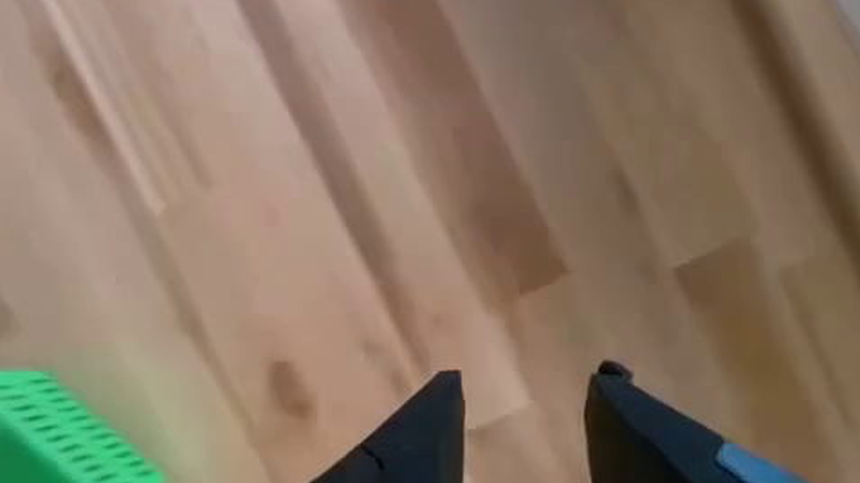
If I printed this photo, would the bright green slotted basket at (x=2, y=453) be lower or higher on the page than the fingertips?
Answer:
Lower
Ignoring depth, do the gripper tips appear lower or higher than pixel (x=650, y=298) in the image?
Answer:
Lower
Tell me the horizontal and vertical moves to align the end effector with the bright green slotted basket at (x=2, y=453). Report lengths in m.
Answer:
Left: 0.249 meters, down: 0.123 meters
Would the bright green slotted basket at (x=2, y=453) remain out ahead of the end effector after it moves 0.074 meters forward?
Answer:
Yes
